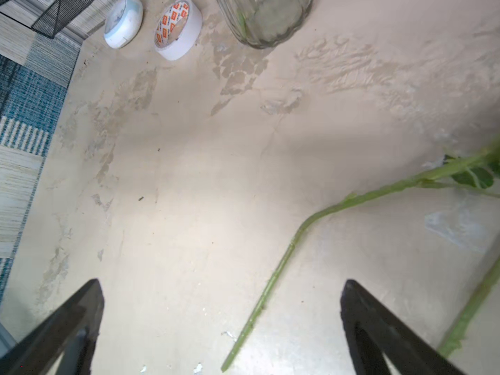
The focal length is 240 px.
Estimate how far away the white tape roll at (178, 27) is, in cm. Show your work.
Actual size ≈ 8.8 cm
Opposite edges: (159, 52), (195, 6)
Size in the image = √((195 − 159)² + (52 − 6)²) = 58 px
Depth = focal length × actual size / size in the image = 240 × 8.8 / 58 = 36.4 cm
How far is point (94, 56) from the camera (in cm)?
63.0
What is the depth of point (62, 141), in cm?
59.2
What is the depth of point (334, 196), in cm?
20.0
